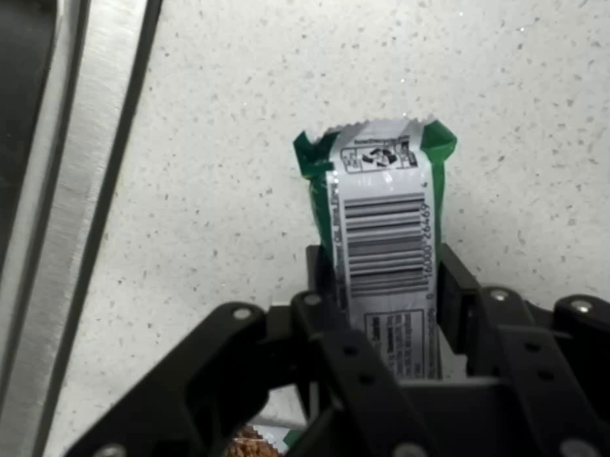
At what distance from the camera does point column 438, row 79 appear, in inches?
About 8.2 inches.
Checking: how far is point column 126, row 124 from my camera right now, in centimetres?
It's 22.8 centimetres away.
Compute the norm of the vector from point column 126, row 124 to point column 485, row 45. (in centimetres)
Straight line: 16.7 centimetres.
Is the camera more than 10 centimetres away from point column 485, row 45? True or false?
True.
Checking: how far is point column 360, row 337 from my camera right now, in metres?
About 0.104 metres from the camera.
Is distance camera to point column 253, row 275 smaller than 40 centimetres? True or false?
True.
